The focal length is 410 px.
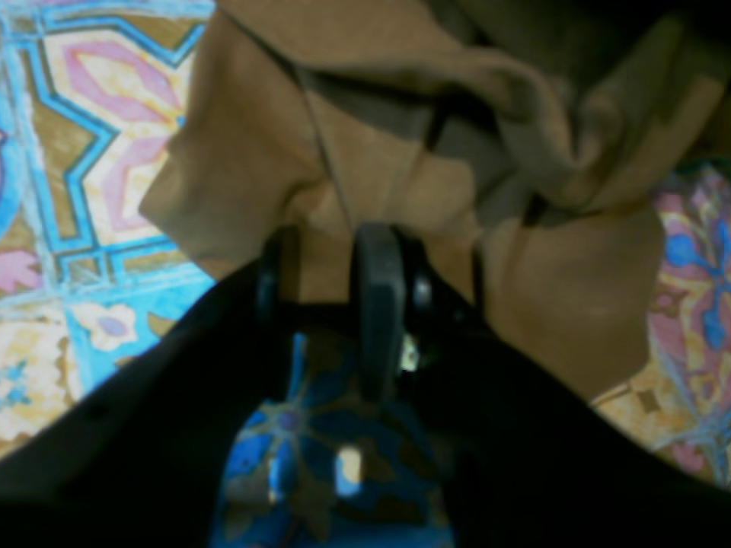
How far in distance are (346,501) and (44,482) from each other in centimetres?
8.2

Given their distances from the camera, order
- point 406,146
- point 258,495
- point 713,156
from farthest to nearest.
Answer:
point 713,156 > point 406,146 > point 258,495

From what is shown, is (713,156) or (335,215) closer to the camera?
(335,215)

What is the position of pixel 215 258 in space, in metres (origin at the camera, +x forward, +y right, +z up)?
(0.113, -0.042, 0.004)

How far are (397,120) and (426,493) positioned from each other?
110 mm

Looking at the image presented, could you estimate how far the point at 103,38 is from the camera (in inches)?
4.76

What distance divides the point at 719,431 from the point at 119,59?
0.755 ft

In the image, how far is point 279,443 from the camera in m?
0.109

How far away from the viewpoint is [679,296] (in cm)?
15.4

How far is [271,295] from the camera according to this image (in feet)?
0.274

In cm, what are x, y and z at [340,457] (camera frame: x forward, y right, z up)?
(11.2, -0.7, -5.0)

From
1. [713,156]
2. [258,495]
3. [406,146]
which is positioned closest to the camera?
[258,495]

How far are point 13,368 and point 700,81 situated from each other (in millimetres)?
220

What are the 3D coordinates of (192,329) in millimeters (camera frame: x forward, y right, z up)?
(75, -32, -10)

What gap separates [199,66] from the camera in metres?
0.122

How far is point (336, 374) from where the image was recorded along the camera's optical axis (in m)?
0.114

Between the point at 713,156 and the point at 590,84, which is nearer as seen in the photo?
the point at 590,84

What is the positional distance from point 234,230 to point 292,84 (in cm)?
5.0

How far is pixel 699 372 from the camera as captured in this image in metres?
0.149

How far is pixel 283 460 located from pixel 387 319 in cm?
5.2

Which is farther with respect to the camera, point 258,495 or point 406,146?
point 406,146

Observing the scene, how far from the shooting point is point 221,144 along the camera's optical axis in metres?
0.115

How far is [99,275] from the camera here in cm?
10.9
